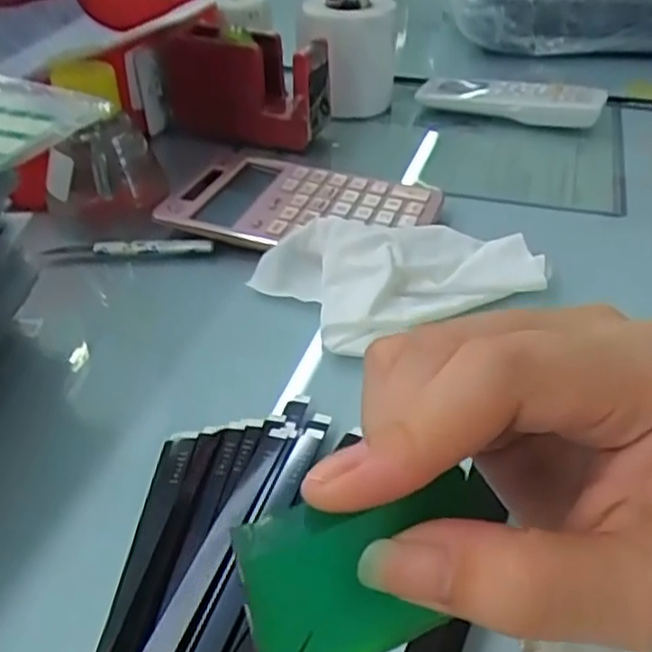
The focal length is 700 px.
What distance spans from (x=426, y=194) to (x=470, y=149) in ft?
0.53

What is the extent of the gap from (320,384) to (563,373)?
216mm

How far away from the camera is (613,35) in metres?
0.72

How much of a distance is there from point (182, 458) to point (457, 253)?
0.666ft

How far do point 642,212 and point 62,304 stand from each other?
59.0cm

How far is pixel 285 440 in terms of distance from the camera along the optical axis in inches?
12.37

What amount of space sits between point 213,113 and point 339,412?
351 millimetres

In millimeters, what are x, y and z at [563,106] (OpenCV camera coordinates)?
(198, -183, 582)

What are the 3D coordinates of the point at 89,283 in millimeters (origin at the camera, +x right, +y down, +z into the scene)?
(-176, -32, 517)

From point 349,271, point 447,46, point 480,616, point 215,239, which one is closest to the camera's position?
point 480,616

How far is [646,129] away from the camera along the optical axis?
636mm

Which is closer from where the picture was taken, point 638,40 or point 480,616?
point 480,616

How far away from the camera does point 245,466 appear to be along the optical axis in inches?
11.92

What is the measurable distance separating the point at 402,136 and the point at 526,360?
540 mm

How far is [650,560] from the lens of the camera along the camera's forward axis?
0.467ft

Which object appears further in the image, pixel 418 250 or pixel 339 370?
pixel 418 250

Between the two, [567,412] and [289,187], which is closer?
[567,412]

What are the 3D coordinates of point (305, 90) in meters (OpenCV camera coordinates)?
(-0.016, -0.181, 0.536)

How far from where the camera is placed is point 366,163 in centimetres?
68.8

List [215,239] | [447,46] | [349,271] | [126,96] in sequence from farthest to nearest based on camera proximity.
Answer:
[447,46] > [126,96] > [215,239] > [349,271]

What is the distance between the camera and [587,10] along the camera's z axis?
71.0 cm

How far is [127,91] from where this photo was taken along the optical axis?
0.57 metres

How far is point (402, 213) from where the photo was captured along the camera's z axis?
18.22 inches
